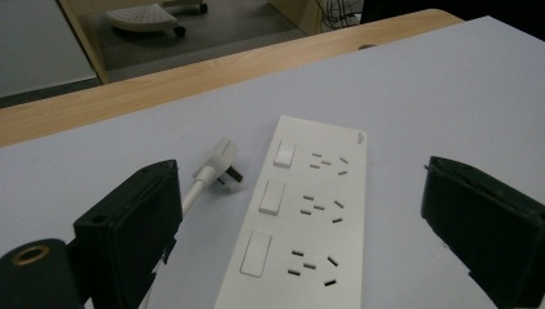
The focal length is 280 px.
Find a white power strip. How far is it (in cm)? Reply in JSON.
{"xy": [296, 267], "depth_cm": 17.9}
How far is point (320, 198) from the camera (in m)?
0.21
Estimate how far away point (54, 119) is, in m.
0.32
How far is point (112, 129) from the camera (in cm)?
28.5
